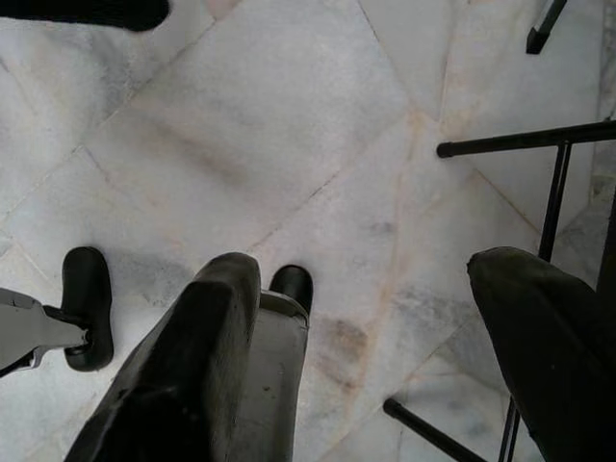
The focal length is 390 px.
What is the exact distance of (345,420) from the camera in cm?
63.9

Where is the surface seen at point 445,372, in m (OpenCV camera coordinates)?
(0.224, 0.243, 0.636)

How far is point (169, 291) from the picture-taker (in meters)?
0.627

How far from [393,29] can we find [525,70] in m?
0.221

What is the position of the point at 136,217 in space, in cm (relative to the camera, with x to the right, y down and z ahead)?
(-27.7, -1.3, 62.1)

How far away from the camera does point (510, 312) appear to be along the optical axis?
0.266 ft

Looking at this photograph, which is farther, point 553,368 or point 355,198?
point 355,198

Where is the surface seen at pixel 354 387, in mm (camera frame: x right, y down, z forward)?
(75, 267, 636)

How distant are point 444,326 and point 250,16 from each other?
1.917 feet

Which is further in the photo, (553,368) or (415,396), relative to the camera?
(415,396)

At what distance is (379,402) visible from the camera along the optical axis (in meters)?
0.638

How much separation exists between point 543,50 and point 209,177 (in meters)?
0.570

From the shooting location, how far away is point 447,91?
0.619m

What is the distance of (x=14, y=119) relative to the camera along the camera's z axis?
61.5 centimetres

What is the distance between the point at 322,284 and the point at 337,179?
17.0 cm

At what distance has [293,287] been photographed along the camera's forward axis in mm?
593

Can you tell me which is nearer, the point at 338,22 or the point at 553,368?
the point at 553,368

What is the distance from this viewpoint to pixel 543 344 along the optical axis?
0.231 feet

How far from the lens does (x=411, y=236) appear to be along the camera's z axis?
0.625 m

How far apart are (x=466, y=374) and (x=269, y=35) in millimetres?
634

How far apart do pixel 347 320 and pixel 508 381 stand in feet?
1.838
